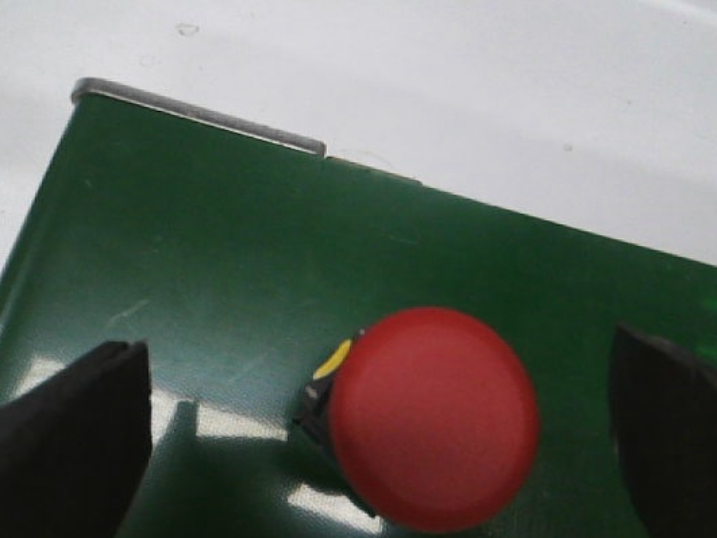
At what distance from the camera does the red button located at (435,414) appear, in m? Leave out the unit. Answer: 0.116
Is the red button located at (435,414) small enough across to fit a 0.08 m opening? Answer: Yes
